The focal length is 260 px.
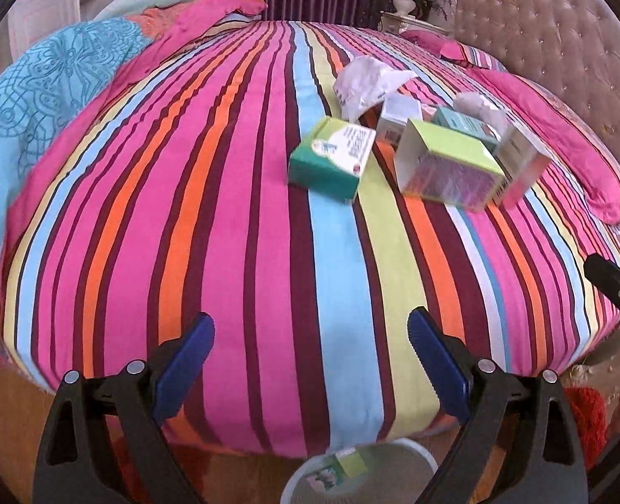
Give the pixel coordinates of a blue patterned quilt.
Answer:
(39, 113)

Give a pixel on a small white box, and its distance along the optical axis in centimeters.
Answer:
[398,118], 22.0 centimeters

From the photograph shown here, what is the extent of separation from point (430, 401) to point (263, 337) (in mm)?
105

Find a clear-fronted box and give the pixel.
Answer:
[456, 175]

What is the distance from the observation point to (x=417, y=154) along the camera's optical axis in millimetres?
173

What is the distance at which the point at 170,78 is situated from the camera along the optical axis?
33.1 cm

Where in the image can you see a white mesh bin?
[361,489]

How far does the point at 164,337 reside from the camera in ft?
0.409

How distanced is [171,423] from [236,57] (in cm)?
57.8

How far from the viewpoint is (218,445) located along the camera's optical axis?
120mm

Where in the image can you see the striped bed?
[227, 225]

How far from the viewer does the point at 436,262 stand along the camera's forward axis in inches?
6.37

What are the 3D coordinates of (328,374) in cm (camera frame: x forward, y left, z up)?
(12.6, -1.0, -6.5)

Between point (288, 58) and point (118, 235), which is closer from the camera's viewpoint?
point (118, 235)

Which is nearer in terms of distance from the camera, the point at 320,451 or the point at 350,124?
the point at 320,451

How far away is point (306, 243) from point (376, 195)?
0.073m

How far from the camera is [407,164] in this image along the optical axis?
0.628 feet

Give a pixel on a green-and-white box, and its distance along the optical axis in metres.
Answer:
(331, 159), 0.170 metres

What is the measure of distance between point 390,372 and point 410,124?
189mm

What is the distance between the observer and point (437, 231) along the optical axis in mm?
177

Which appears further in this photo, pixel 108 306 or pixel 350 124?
pixel 350 124

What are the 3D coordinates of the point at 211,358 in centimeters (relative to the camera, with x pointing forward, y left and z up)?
(12.4, 5.4, -5.8)

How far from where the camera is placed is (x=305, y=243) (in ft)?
0.532
